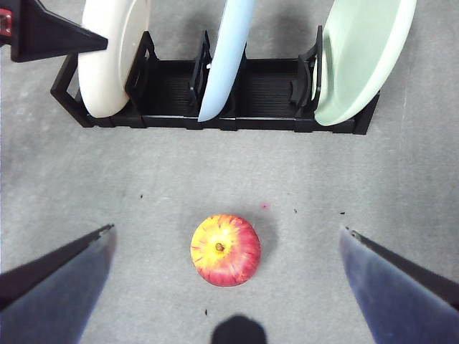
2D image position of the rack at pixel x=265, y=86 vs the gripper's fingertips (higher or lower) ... higher
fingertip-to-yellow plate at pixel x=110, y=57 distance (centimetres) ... 28
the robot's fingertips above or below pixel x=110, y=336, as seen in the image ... above
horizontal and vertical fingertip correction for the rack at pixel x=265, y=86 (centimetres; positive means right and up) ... (4, 2)
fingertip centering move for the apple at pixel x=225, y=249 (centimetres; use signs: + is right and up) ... (-1, -11)
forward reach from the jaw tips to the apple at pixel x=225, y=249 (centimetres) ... 15
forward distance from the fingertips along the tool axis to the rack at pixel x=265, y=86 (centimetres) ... 36
